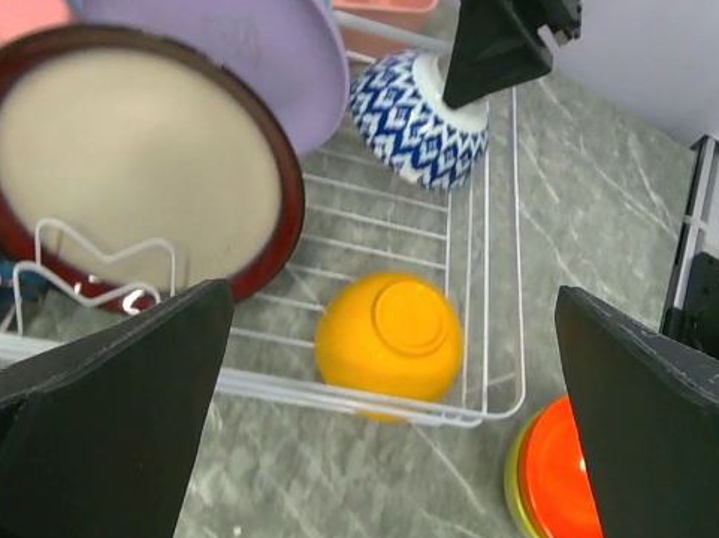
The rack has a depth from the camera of 52.1cm.
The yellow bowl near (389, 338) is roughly 10.3cm across.
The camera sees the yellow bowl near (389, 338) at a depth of 38.7cm.
